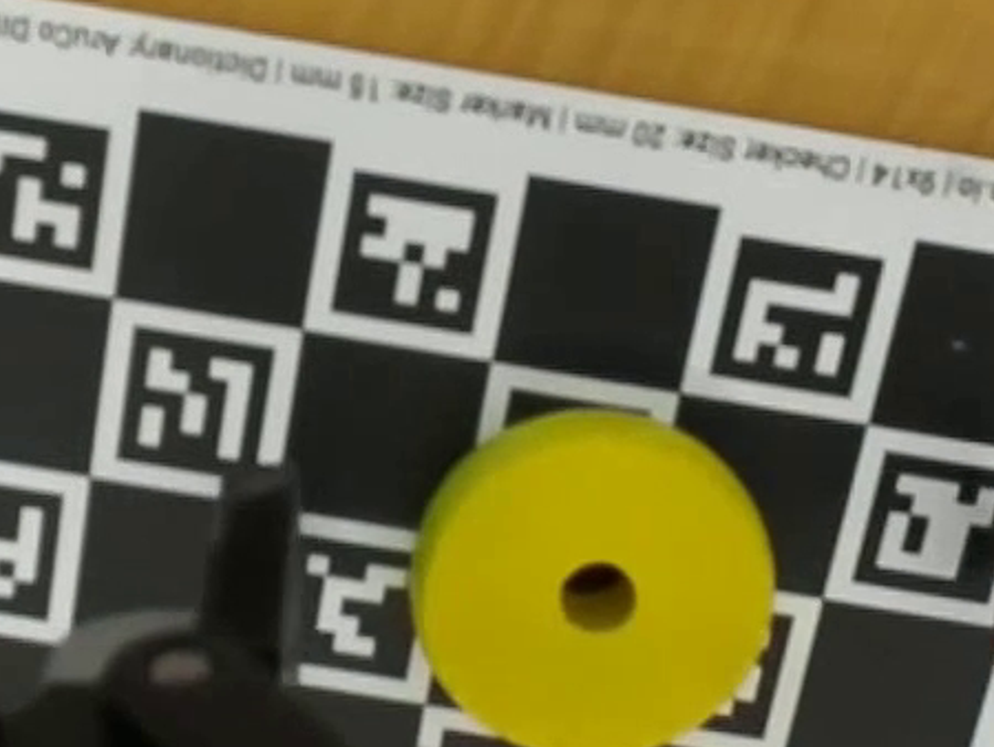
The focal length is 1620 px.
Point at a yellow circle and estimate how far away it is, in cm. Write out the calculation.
Position in the image: (593, 562)
Edges: (411, 584), (772, 584)
Size in pixels = 772 - 411 = 361 px
True size: about 3.6 cm
Distance = focal length * true size / size in pixels = 1620 * 3.6 / 361 = 16.2 cm
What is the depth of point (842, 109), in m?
0.166
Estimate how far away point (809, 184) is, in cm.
16.1
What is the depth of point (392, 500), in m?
0.172
